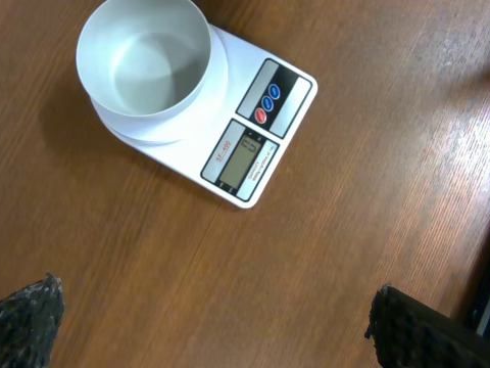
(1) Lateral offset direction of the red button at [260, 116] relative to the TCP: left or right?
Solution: right
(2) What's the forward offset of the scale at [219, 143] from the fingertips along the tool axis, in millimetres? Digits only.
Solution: 245
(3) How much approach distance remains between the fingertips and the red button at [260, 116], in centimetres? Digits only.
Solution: 26.1
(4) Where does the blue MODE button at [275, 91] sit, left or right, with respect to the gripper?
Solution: right
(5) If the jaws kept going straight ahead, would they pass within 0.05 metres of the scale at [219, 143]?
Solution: Yes.
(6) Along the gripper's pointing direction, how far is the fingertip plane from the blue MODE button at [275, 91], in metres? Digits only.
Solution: 0.275
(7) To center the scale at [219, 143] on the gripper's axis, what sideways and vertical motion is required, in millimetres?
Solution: 2 to the left, 37 down
